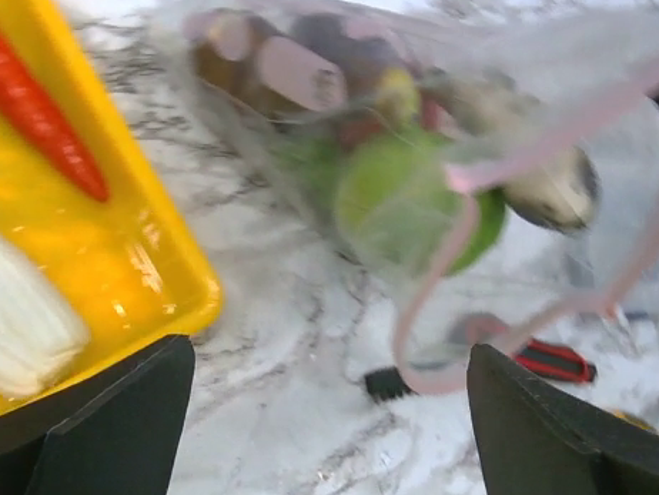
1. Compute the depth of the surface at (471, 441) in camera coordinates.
0.437 m
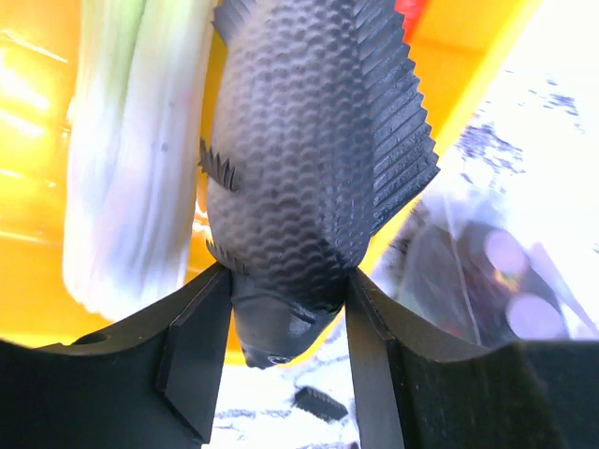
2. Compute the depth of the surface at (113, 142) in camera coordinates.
0.141 m
